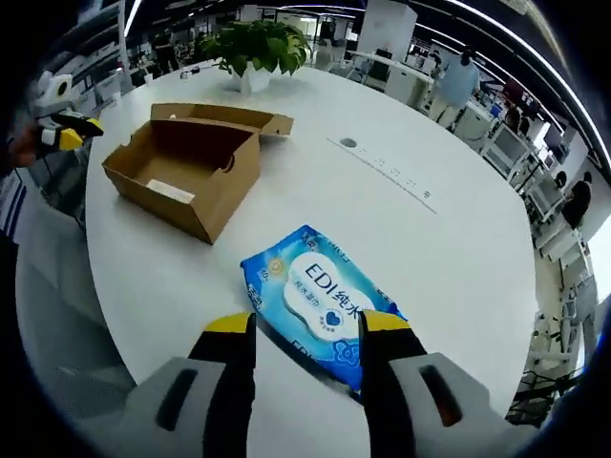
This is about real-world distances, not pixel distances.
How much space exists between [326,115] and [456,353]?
62.5cm

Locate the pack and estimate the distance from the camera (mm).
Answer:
(319, 304), 193 mm

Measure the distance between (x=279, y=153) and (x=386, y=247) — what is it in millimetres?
273

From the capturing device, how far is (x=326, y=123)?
48.3cm

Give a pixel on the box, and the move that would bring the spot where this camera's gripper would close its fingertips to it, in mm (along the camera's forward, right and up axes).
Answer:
(186, 166), offset (214, -253, 175)

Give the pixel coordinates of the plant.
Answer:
(253,44)

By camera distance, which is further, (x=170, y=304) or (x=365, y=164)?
(x=365, y=164)

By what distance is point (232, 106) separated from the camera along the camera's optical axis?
513 mm

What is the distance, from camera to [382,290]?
25.3 cm

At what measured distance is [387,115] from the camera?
1.918ft

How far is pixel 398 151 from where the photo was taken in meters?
0.455

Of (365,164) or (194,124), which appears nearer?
(194,124)

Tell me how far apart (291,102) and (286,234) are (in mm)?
478

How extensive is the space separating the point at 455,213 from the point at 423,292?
229 millimetres

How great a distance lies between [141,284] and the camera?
8.29 inches

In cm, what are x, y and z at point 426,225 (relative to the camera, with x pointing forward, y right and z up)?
(32.7, 22.2, 0.0)

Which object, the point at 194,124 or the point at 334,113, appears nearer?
the point at 194,124

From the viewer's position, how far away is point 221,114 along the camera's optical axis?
41.2 centimetres

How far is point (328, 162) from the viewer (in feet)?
1.271

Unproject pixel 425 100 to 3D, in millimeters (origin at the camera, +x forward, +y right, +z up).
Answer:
(2153, 1748, 1844)
